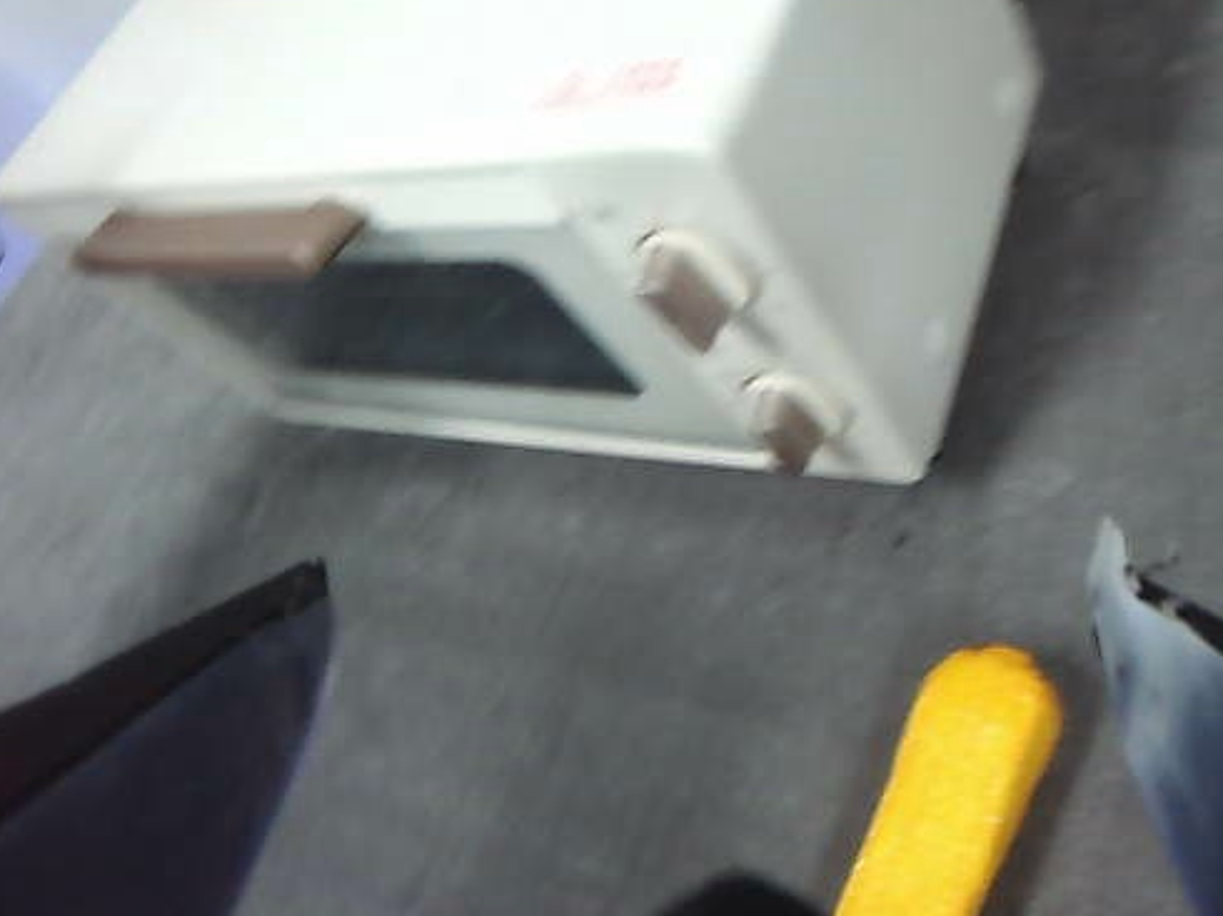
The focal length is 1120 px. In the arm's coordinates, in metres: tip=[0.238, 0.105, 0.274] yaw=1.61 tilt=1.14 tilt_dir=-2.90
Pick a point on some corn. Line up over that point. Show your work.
Corn: at (952, 814)
Spot straight below the gripper: below the image
Error right in the image ~ -0.022 m
Error up in the image ~ 0.063 m
Image right, in the arm's axes = (cos(yaw), sin(yaw)) = (cos(1.61), sin(1.61)) = (-0.039, 0.999)
Image up, in the arm's axes = (-sin(yaw), cos(yaw)) = (-0.999, -0.039)
Move = error right * image right + error up * image up = -0.022 * (-0.039, 0.999) + 0.063 * (-0.999, -0.039) = (-0.062, -0.024) m
Goal = tip + move = (0.238, 0.105) + (-0.062, -0.024) = (0.176, 0.081) m
Distance to move = sqrt((-0.062)**2 + (-0.024)**2) = 0.066 m
Lined up already (within 0.02 m)? 0.066 >= 0.02, so no
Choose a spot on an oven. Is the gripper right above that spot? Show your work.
Oven: at (555, 128)
Spot straight below the gripper: below the image
Error right in the image ~ -0.073 m
Error up in the image ~ 0.195 m
Image right, in the arm's axes = (cos(yaw), sin(yaw)) = (cos(1.61), sin(1.61)) = (-0.039, 0.999)
Image up, in the arm's axes = (-sin(yaw), cos(yaw)) = (-0.999, -0.039)
Move = error right * image right + error up * image up = -0.073 * (-0.039, 0.999) + 0.195 * (-0.999, -0.039) = (-0.192, -0.081) m
Goal = tip + move = (0.238, 0.105) + (-0.192, -0.081) = (0.046, 0.024) m
Distance to move = sqrt((-0.192)**2 + (-0.081)**2) = 0.208 m
Lined up (within 0.02 m)? 0.208 >= 0.02, so no
